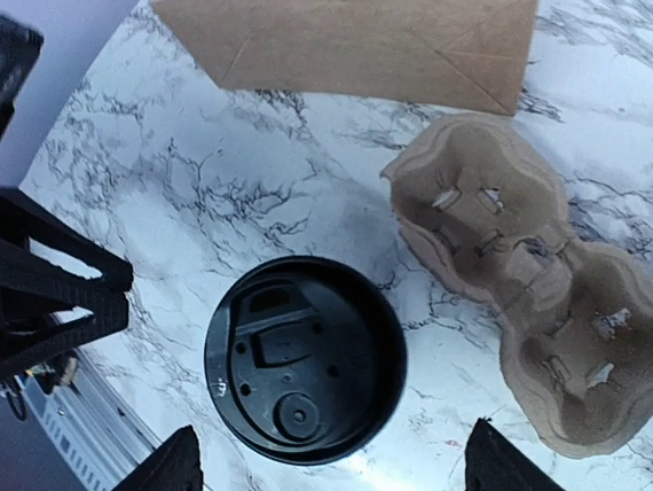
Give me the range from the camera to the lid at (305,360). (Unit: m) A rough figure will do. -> It's about 0.14 meters away.
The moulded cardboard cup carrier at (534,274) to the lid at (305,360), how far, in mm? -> Roughly 133 millimeters in a straight line.
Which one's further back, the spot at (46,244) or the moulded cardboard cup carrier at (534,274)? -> The moulded cardboard cup carrier at (534,274) sits farther back.
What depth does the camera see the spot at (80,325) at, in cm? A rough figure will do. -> About 14 centimeters from the camera.
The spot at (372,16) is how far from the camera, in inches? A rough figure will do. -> It's about 8 inches away.
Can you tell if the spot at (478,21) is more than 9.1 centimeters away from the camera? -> Yep.
